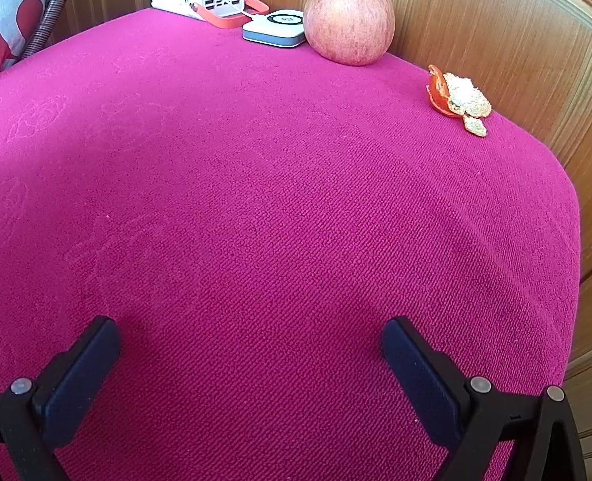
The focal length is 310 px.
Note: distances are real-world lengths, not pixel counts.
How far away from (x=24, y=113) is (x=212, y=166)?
198 millimetres

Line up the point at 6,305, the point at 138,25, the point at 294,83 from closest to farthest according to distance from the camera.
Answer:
1. the point at 6,305
2. the point at 294,83
3. the point at 138,25

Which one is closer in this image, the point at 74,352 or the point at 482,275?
the point at 74,352

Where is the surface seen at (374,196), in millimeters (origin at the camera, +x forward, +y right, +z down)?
(156, 41, -22)

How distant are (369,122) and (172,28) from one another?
264mm

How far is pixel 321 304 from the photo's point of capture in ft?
0.400

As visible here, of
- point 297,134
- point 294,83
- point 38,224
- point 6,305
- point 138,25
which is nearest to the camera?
point 6,305

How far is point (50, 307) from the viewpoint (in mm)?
102

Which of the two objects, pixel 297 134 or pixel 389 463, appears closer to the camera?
pixel 389 463

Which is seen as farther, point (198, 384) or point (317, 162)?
point (317, 162)

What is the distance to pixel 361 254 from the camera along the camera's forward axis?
0.136 m

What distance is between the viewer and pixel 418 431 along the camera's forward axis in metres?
0.096

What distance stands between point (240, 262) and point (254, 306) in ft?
0.066

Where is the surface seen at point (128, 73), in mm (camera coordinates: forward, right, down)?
(212, -139, -143)

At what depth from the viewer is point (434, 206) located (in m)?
0.156

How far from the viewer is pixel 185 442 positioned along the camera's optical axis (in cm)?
8.6

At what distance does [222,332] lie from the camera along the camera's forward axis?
11.1 centimetres

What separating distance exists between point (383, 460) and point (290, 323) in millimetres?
65

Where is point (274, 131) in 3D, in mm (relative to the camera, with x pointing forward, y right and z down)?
(177, -12, -64)

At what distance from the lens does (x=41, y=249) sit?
11.5 cm

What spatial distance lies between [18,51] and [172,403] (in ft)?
1.514

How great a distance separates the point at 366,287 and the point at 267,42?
246 millimetres

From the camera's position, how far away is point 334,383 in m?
0.105
